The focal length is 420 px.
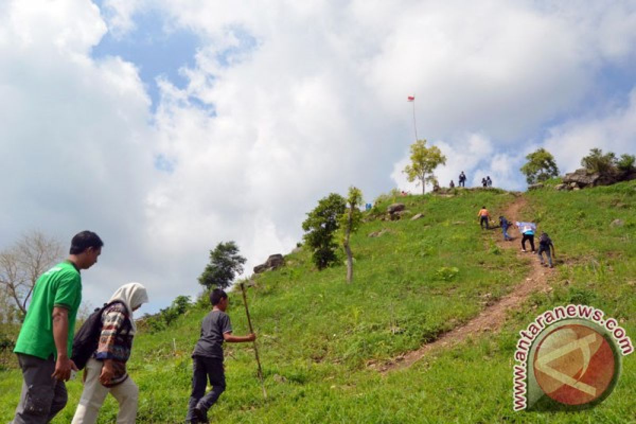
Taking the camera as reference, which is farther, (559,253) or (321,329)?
(559,253)

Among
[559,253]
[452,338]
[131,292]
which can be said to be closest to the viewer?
[131,292]

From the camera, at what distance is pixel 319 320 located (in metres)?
14.8

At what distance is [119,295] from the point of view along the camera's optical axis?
5.11 metres

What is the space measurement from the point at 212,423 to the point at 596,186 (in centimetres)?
4239

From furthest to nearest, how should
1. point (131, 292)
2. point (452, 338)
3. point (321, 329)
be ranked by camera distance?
1. point (321, 329)
2. point (452, 338)
3. point (131, 292)

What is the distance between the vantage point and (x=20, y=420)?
14.0 feet

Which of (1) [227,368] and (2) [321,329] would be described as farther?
(2) [321,329]

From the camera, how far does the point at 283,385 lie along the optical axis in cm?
876

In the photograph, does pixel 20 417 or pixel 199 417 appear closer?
pixel 20 417

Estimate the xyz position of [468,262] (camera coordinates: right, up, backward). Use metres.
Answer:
(7.10, -2.39, -19.89)

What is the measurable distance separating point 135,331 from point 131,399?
0.79 meters

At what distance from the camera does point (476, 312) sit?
12672 mm

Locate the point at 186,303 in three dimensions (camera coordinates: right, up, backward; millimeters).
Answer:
(-8306, -5823, -26641)

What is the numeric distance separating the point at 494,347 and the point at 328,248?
61.4 ft

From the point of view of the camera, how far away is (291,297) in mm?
19781

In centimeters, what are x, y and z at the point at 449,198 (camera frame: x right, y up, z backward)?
(1311, 135, -4203)

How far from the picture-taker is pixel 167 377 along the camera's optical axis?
34.6 ft

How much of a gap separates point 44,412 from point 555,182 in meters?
49.2

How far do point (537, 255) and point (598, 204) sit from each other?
44.9ft

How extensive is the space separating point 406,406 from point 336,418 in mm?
1104

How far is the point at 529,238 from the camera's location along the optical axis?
69.0 ft

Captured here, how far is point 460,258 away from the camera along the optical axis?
67.8 ft
